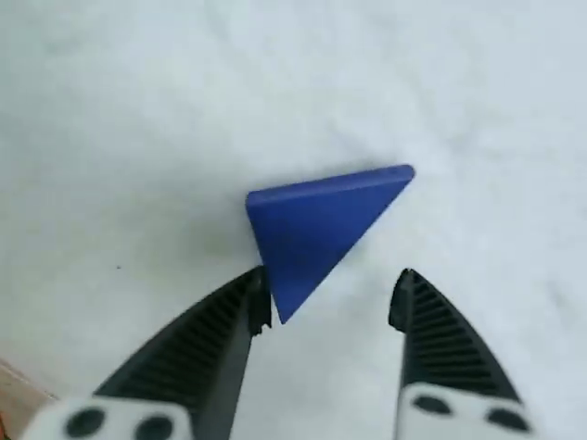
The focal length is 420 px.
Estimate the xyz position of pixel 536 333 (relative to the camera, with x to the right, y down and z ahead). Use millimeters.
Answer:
(89, 42, 157)

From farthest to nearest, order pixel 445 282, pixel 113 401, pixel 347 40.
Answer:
pixel 445 282
pixel 347 40
pixel 113 401

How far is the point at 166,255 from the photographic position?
141 millimetres

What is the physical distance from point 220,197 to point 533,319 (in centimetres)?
11.9

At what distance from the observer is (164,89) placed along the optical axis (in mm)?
114

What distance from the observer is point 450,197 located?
0.126 metres

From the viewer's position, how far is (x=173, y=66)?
0.363 feet

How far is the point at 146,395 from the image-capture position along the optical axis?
8.0 cm

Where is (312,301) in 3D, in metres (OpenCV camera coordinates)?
(0.007, 0.029, 0.150)

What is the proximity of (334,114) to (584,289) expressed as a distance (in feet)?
0.349

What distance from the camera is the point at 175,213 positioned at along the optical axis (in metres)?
0.132

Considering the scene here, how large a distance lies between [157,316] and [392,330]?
0.088 metres

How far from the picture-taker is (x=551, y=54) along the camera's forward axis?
104mm

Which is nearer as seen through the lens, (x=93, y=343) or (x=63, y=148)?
(x=63, y=148)

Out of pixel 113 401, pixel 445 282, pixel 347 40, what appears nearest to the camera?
pixel 113 401

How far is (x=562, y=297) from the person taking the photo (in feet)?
0.481

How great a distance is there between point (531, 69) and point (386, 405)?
0.473ft

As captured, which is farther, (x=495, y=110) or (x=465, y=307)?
(x=465, y=307)

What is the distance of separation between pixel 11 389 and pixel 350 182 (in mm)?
171

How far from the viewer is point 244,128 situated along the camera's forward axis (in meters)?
0.116

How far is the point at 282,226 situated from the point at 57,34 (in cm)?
7.8

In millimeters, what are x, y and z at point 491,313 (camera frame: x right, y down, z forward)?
(70, 33, 152)

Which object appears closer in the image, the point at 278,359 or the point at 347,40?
the point at 347,40
